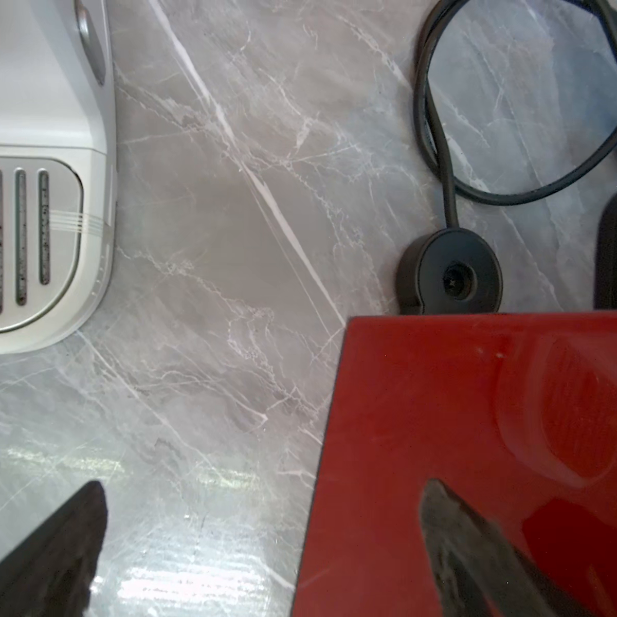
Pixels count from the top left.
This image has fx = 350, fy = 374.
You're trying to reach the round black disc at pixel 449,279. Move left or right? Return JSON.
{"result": "right"}
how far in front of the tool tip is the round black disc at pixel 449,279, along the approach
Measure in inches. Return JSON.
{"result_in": 4.9}
